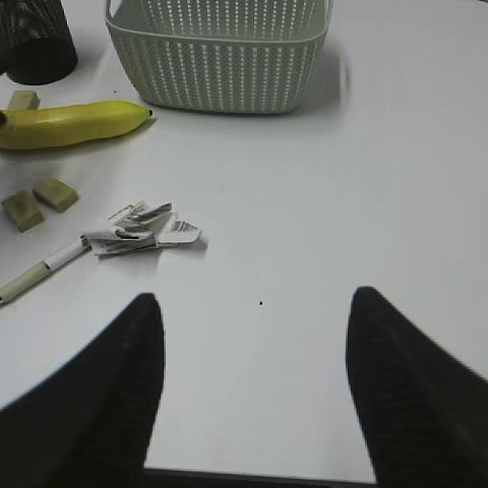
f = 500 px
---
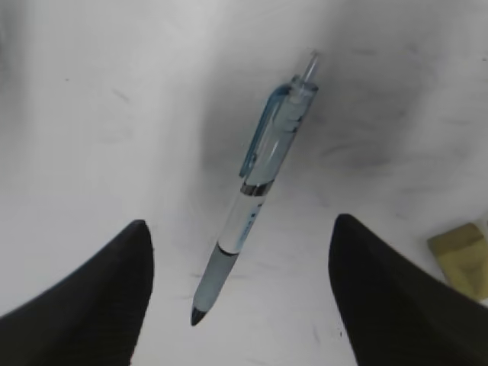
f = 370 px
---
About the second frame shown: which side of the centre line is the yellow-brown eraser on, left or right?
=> right
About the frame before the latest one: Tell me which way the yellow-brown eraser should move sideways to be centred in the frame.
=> right
